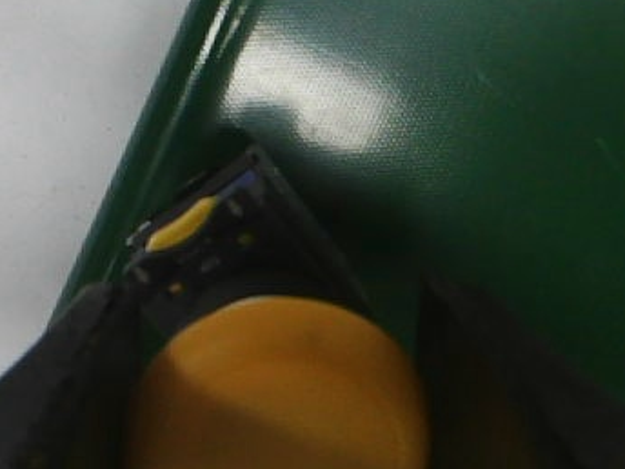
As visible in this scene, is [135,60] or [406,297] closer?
[406,297]

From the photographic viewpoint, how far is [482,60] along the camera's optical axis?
0.19 meters

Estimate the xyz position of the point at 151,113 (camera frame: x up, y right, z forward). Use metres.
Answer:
(0.026, -0.035, 0.190)

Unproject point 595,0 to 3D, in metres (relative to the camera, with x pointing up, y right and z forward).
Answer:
(0.051, 0.061, 0.193)

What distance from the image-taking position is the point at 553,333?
21.0 centimetres

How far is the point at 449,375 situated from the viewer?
0.11 m

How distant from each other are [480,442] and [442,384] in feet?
0.05

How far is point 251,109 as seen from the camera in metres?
0.19

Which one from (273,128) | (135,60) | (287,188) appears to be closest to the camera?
(287,188)

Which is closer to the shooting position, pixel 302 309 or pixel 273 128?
pixel 302 309

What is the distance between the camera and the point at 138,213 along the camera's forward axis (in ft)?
0.63

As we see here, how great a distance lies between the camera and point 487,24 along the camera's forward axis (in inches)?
7.51

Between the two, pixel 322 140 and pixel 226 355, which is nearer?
pixel 226 355

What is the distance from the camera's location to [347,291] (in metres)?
0.15

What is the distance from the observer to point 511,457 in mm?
93

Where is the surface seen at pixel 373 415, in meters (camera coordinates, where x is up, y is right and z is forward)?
(-0.021, 0.007, 0.108)

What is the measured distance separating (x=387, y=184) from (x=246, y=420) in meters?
0.10

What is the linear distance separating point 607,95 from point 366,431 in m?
0.12

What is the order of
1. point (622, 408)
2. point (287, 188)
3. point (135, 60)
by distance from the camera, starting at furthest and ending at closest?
point (135, 60) > point (287, 188) > point (622, 408)

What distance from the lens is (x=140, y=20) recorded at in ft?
0.81

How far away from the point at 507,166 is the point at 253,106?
58 millimetres

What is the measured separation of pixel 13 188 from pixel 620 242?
16.2 cm

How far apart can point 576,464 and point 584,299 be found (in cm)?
13.6
